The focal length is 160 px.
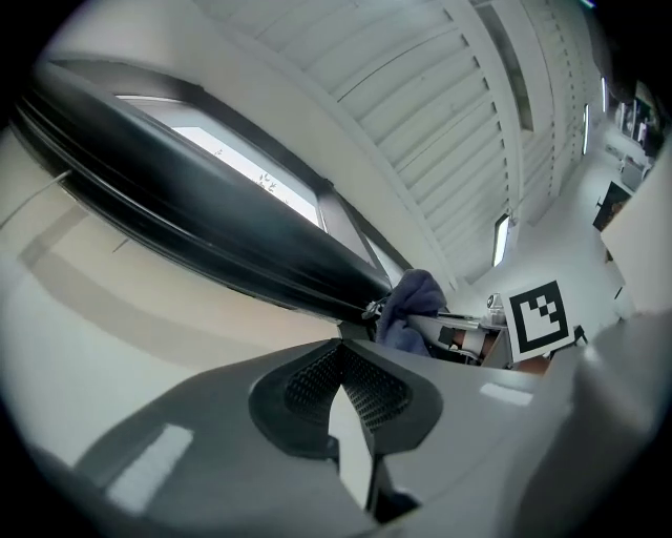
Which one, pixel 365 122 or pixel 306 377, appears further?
pixel 365 122

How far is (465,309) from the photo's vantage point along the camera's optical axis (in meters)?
2.167

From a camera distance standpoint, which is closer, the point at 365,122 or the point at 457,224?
the point at 365,122

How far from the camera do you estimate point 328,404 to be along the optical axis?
8.6cm

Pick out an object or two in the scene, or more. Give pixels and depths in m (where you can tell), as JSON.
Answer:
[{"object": "horizontal bar", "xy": [209, 221]}, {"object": "cloth", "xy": [408, 310], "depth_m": 0.177}]

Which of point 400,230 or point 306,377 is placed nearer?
point 306,377

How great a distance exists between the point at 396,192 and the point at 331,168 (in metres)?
0.536

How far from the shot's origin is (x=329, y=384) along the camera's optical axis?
88 mm

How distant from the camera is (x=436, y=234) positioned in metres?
1.615

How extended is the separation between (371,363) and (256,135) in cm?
103.7

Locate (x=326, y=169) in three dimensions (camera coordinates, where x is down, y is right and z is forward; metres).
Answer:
(-0.577, -0.063, 0.871)

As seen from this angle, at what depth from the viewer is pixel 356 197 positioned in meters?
1.036

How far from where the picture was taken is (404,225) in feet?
4.309

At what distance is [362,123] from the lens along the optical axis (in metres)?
0.811

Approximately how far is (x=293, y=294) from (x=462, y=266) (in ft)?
9.703

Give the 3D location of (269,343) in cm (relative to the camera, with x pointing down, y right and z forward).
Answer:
(8.9, -7.6, 16.1)

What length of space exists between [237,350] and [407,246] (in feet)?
5.279

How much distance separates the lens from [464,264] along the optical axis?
2179 millimetres
